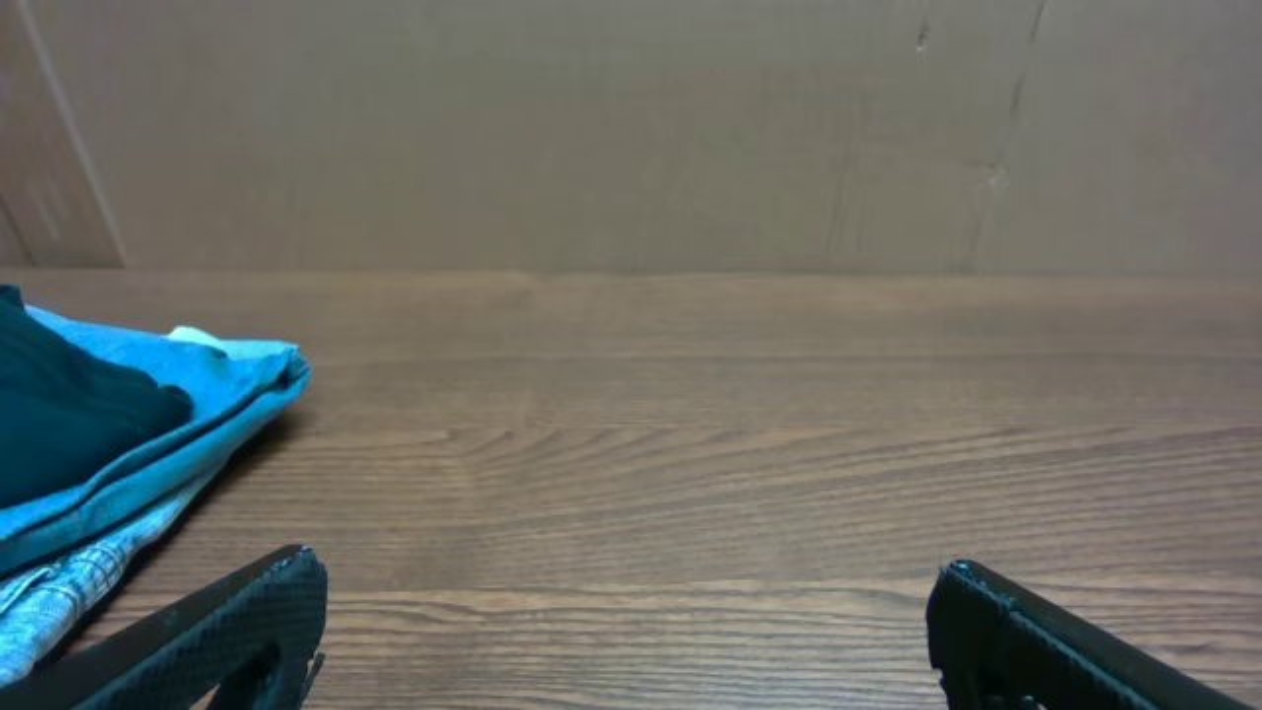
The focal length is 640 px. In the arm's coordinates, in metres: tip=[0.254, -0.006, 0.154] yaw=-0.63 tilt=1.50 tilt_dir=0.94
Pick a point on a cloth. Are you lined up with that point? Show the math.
Cloth: at (85, 407)
Going straight down, the gripper lands: below the picture
Error right in the picture: about -0.247 m
Error up in the picture: about 0.172 m
Picture right, in the arm's axes = (cos(yaw), sin(yaw)) = (cos(-0.63), sin(-0.63)) = (0.808, -0.589)
Picture up, in the arm's axes = (-sin(yaw), cos(yaw)) = (0.589, 0.808)
Move = error right * picture right + error up * picture up = -0.247 * (0.808, -0.589) + 0.172 * (0.589, 0.808) = (-0.098, 0.284) m
Target = tip + move = (0.254, -0.006) + (-0.098, 0.284) = (0.156, 0.278) m
Length of the move = sqrt((-0.098)^2 + 0.284^2) = 0.300 m
Lined up (within 0.02 m)? 0.300 >= 0.02, so no
